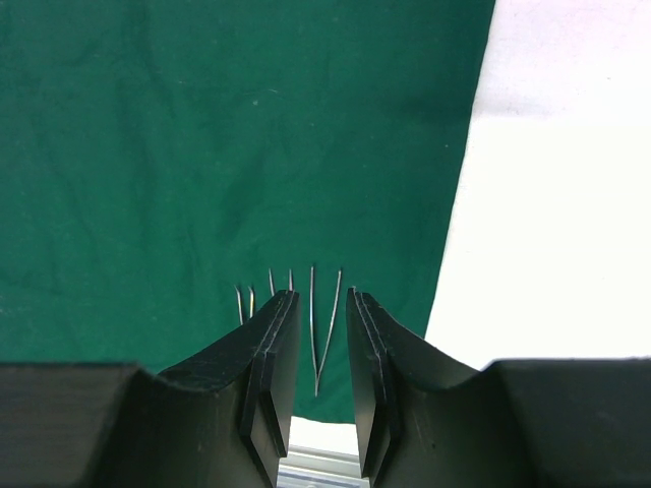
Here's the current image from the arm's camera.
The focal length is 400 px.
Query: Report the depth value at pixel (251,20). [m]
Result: That's 0.216 meters.
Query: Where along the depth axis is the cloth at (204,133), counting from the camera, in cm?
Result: I'd say 25.2 centimeters.
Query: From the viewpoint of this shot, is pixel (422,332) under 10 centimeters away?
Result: No.
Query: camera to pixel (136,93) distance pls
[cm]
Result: Maybe 24.5 centimeters.
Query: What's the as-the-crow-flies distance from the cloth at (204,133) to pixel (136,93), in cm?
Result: ~4.7 centimeters
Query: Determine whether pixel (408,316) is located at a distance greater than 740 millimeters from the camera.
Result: No.
